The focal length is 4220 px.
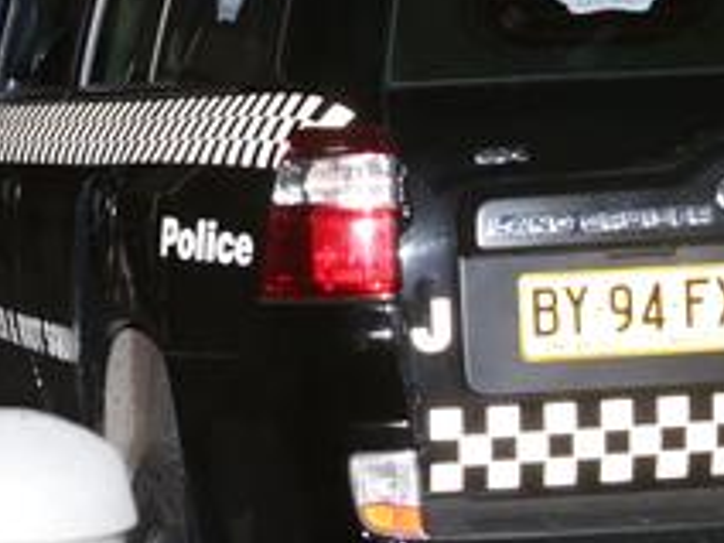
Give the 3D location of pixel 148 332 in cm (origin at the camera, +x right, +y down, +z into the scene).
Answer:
(-37, 11, 725)

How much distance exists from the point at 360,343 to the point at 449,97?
1.36ft

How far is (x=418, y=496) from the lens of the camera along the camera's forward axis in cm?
656

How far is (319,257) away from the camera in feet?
21.7

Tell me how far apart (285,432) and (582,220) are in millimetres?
585

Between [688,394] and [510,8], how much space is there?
26.8 inches

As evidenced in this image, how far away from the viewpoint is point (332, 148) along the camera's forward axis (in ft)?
21.6

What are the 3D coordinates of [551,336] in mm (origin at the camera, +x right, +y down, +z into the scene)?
(295, 101, 6599)

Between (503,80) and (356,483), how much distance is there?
2.23 feet

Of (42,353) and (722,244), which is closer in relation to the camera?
(722,244)

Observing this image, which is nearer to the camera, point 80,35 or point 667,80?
point 667,80

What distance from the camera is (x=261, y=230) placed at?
670 centimetres

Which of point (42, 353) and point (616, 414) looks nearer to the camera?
point (616, 414)

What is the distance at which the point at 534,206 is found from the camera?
656 centimetres

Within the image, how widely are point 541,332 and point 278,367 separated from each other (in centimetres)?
42

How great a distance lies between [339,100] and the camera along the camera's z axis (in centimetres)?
666

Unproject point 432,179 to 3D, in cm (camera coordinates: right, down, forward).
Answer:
(11, -14, 656)

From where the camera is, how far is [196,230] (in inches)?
275

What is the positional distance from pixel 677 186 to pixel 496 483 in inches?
21.3

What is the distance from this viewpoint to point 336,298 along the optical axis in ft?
21.6

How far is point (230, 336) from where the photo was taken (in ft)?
22.4
